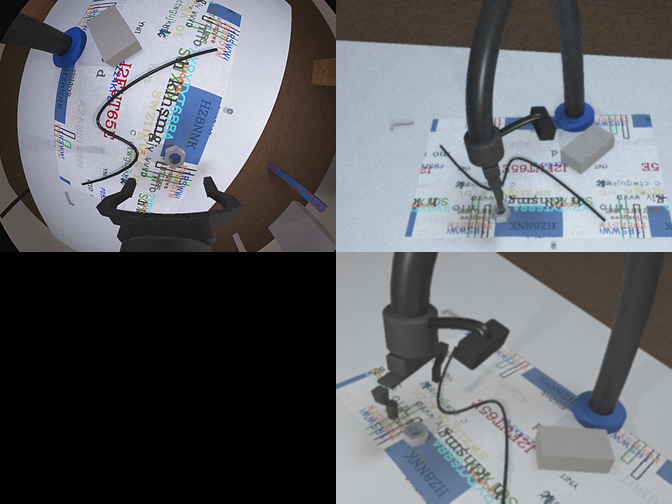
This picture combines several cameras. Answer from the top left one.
Input: For alignment with the block, what lateral step should the arm take?
Output: 8.3 cm left
Input: How much should the hand move up or down, in its own frame, to line up with the hex key?
Output: 16.7 cm down
Input: What forward advance puts the fingertips level with the nut located at <176, 161>?
Output: 6.6 cm
Input: What lateral offset separates the nut located at <176, 161> from the gripper's fingertips?
Output: 0.9 cm right
Input: How far off is the block from whoever took this picture?
Output: 12.6 cm
Input: right of the claw: the hex key? Return a boolean.
Output: False
Input: In the wrist image, what vertical offset does the block have from the end effector's pointing axis?
Output: 19.7 cm up
Input: how much further does the gripper need to advance to be level with the hex key
Output: 4.9 cm
